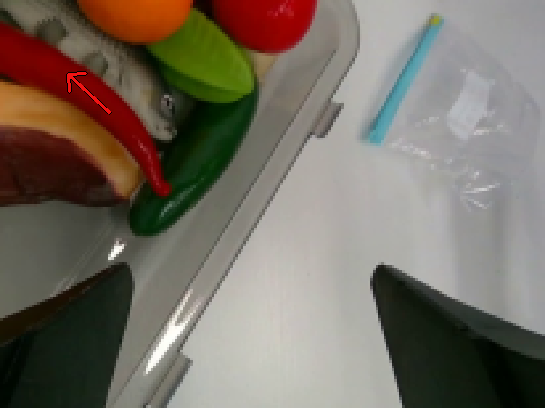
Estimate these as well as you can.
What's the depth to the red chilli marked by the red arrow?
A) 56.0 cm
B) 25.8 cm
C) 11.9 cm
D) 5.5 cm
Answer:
B)
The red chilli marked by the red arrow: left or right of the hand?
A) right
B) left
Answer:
B)
